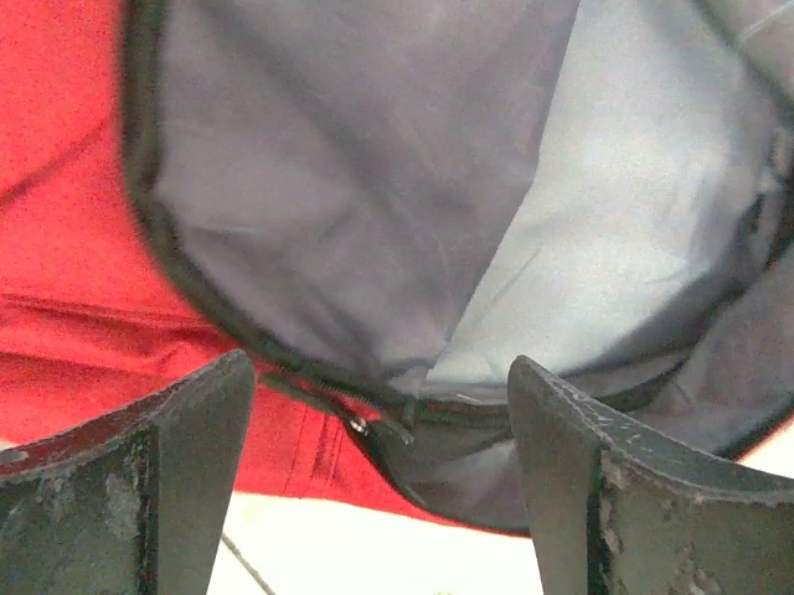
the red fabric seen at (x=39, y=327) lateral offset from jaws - left: 13.8 cm
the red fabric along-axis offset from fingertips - 4.3 cm
